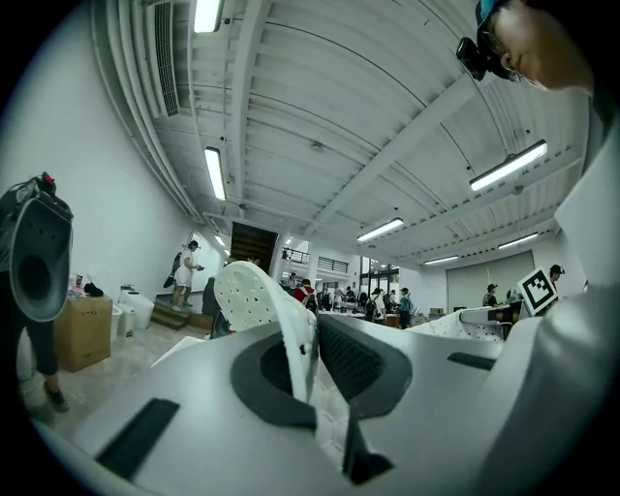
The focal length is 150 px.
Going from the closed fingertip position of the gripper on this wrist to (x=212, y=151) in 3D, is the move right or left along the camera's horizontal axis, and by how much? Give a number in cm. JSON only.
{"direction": "left", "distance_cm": 115.6}

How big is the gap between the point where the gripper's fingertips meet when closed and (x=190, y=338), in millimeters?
1614

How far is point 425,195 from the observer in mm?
1933

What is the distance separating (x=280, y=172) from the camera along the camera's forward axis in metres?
2.049

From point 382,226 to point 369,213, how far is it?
15.07 inches

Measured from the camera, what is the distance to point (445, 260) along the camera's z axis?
11.680ft

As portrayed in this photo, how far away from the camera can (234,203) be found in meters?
2.976

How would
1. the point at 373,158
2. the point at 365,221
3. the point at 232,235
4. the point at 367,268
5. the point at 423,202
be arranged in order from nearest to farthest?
1. the point at 373,158
2. the point at 423,202
3. the point at 365,221
4. the point at 232,235
5. the point at 367,268

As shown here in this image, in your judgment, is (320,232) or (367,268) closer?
(320,232)

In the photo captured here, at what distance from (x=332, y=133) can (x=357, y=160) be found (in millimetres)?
483

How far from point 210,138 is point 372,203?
8.773 feet

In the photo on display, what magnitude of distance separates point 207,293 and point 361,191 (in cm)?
360.3

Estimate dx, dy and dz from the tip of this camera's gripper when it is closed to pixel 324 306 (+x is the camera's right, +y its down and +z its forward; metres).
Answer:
(0.261, 1.667, 3.829)

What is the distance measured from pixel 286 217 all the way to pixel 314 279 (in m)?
1.659

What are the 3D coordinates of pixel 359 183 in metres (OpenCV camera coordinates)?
(0.608, -0.835, 1.830)

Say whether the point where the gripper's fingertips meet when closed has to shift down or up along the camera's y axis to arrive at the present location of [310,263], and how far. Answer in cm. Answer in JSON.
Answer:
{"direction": "down", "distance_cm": 41.2}

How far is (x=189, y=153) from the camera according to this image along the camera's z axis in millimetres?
1603

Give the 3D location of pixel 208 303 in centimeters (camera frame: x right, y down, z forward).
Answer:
(-224.2, 123.3, 259.0)

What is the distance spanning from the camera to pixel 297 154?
5.590 ft

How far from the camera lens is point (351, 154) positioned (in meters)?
1.601

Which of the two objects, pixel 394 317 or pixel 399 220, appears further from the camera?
pixel 394 317

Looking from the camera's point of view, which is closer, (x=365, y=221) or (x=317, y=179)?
(x=317, y=179)

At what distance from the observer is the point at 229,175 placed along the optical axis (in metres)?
2.115

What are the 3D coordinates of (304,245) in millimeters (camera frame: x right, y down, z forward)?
(-312, -5, 4629)

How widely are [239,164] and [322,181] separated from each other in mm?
1206

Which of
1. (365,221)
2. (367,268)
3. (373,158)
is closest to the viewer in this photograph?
(373,158)

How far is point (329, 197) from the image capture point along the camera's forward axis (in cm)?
247.4
